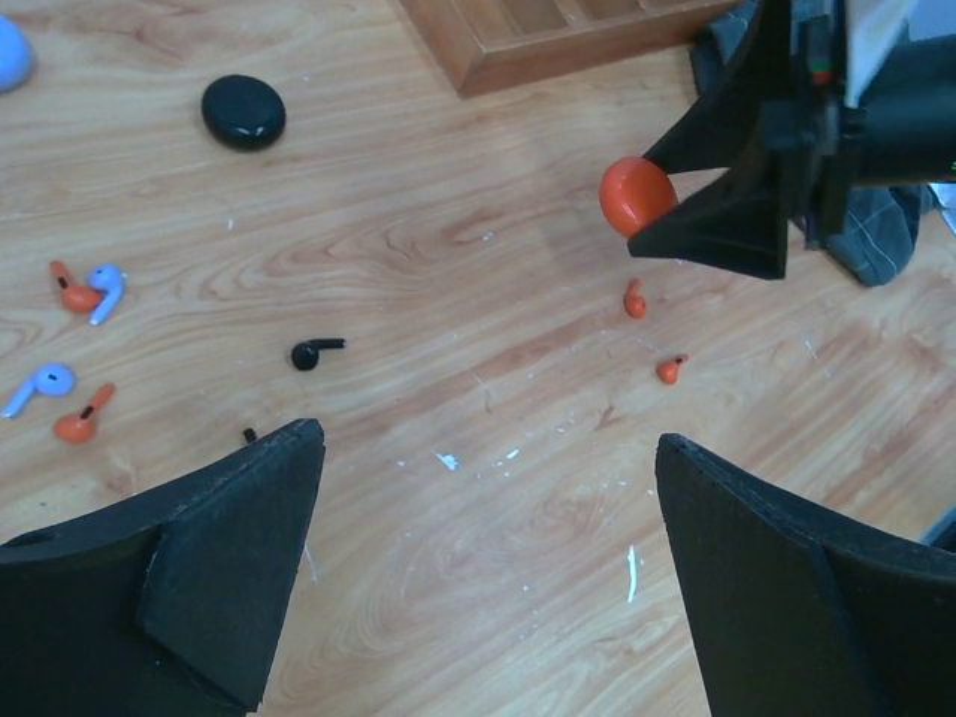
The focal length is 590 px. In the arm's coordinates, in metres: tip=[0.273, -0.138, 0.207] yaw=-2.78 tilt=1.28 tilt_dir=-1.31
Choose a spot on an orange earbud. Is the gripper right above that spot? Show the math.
Orange earbud: pixel (81, 299)
Going straight down, the gripper lands at: (373, 523)
Error right in the picture ≈ -0.163 m
Error up in the picture ≈ 0.099 m
Picture right, in the arm's axes = (cos(yaw), sin(yaw)) = (cos(-2.78), sin(-2.78)) = (-0.935, -0.354)
Picture up, in the arm's axes = (-sin(yaw), cos(yaw)) = (0.354, -0.935)
Move = error right × picture right + error up × picture up = -0.163 × (-0.935, -0.354) + 0.099 × (0.354, -0.935) = (0.187, -0.035) m
Target = tip + move = (0.273, -0.138) + (0.187, -0.035) = (0.460, -0.173) m
Length of the move = √(0.187² + (-0.035)²) = 0.190 m
Lined up (within 0.02 m)? 0.190 ≥ 0.02, so no
